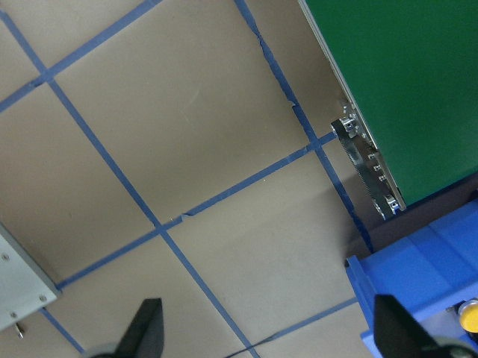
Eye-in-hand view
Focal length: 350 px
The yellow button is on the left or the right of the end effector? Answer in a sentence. That's right.
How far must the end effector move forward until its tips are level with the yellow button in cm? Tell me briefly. Estimated 25.7cm.
